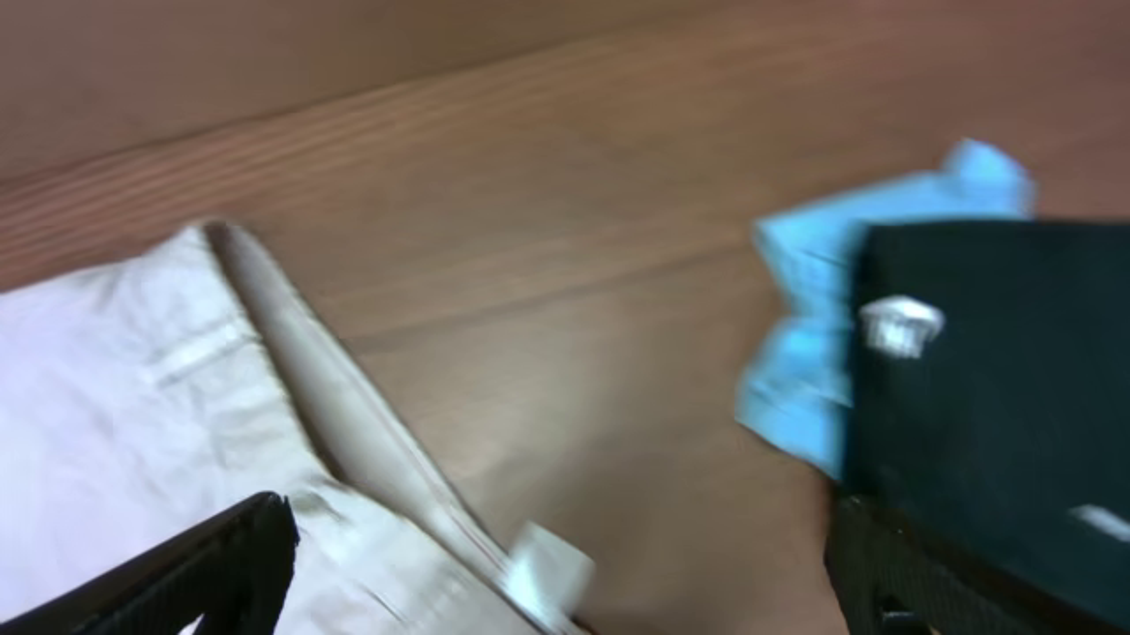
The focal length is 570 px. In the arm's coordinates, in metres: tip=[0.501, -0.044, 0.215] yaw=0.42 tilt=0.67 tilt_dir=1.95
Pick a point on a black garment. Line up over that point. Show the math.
Black garment: at (1007, 388)
Spot straight below the gripper: (548, 475)
Gap right in the picture ≈ 0.203 m
Gap up in the picture ≈ 0.040 m
Picture right, in the arm's axes = (cos(yaw), sin(yaw)) = (cos(0.42), sin(0.42)) = (0.913, 0.408)
Picture up, in the arm's axes = (-sin(yaw), cos(yaw)) = (-0.408, 0.913)
Move = gap right * picture right + gap up * picture up = 0.203 * (0.913, 0.408) + 0.040 * (-0.408, 0.913) = (0.169, 0.119) m
Goal = tip + move = (0.501, -0.044) + (0.169, 0.119) = (0.670, 0.075) m
Distance to move = sqrt(0.169^2 + 0.119^2) = 0.207 m
Lined up to begin with (within 0.02 m)? 0.207 >= 0.02, so no
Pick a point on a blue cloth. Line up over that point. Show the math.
Blue cloth: at (795, 380)
Spot straight below the gripper: (548, 475)
Gap right in the picture ≈ 0.129 m
Gap up in the picture ≈ 0.050 m
Picture right, in the arm's axes = (cos(yaw), sin(yaw)) = (cos(0.42), sin(0.42)) = (0.913, 0.408)
Picture up, in the arm's axes = (-sin(yaw), cos(yaw)) = (-0.408, 0.913)
Move = gap right * picture right + gap up * picture up = 0.129 * (0.913, 0.408) + 0.050 * (-0.408, 0.913) = (0.097, 0.098) m
Goal = tip + move = (0.501, -0.044) + (0.097, 0.098) = (0.598, 0.054) m
Distance to move = sqrt(0.097^2 + 0.098^2) = 0.138 m
Lined up to begin with (within 0.02 m)? 0.138 >= 0.02, so no
